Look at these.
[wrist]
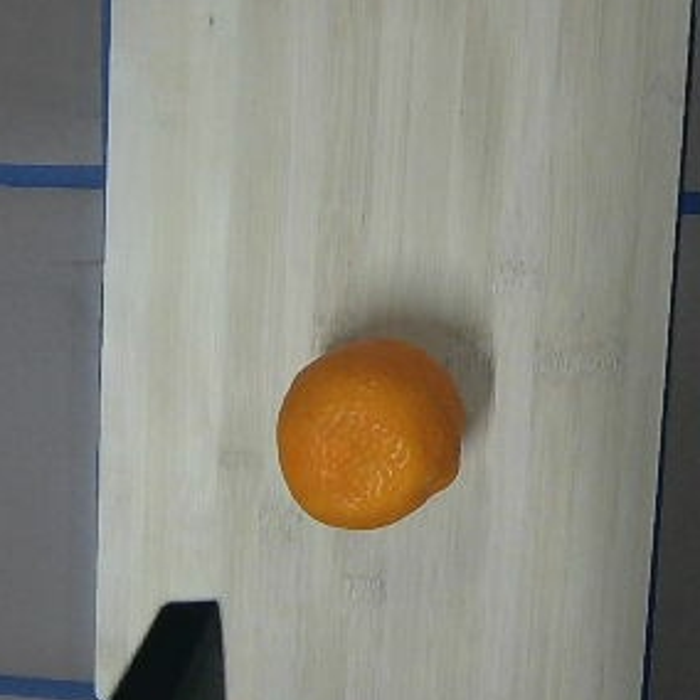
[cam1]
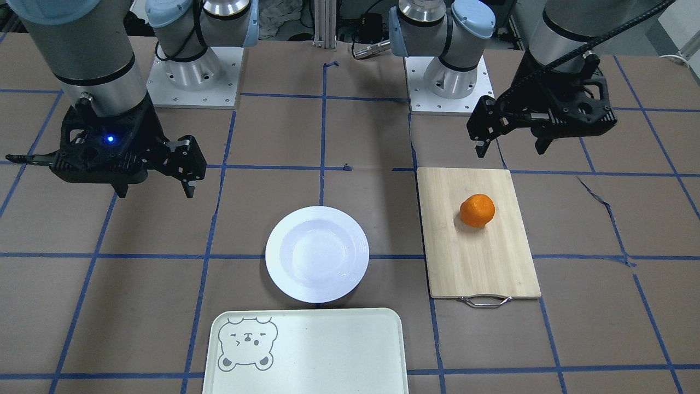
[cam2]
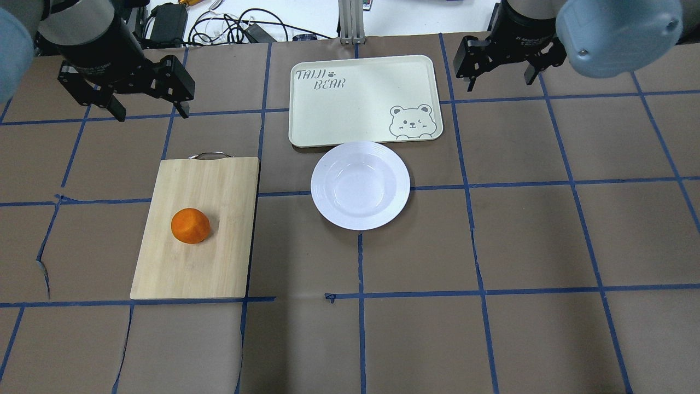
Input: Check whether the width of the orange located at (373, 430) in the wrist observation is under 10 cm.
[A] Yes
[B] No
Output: A
